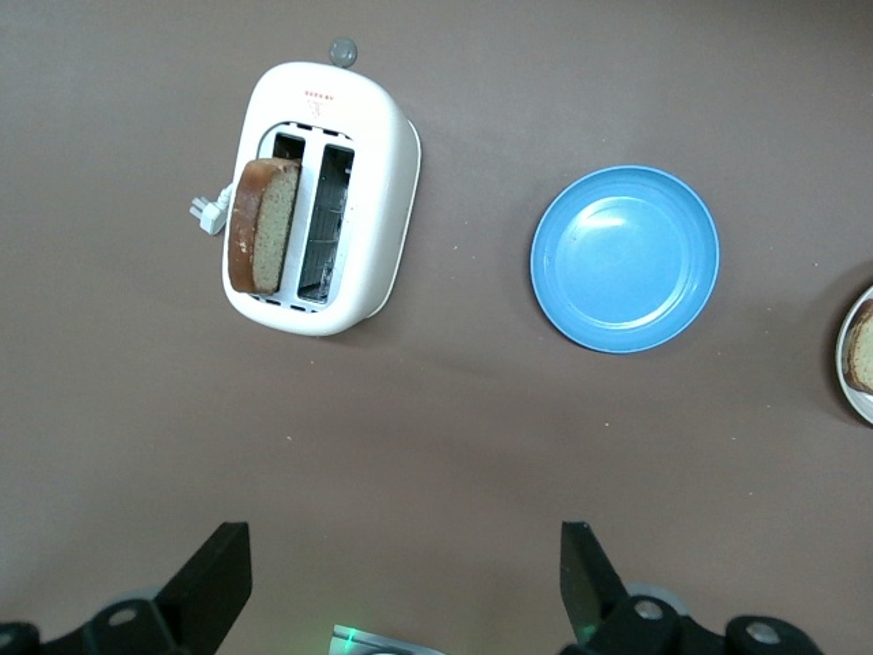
What would you say the width of the blue plate at (x=625, y=242) is?
That'd be about 0.197 m.

The blue plate at (x=625, y=242) — depth?
The blue plate at (x=625, y=242) sits about 0.570 m away.

depth from camera for the toaster at (x=325, y=116)
About 0.417 m.

What would the slice at (x=268, y=180) measure tip to tip?
close to 0.101 m

